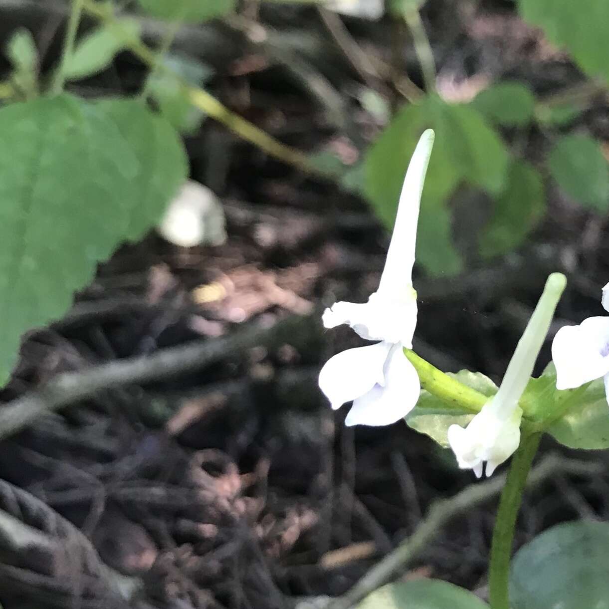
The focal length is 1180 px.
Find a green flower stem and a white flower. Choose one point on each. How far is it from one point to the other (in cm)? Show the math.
Green flower stem: at (507, 547), depth ~ 15.1 cm
White flower: at (382, 323), depth ~ 13.1 cm
Difference in the image plane ~ 3.0 cm
Depth difference = 15.1 - 13.1 = 2.0 cm
Total distance = sqrt(difference in the image plane**2 + depth difference**2) = sqrt(3.0**2 + 2.0**2) = 3.6 cm
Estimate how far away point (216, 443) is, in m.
0.220
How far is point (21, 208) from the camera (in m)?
0.156
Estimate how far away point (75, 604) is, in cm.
18.9
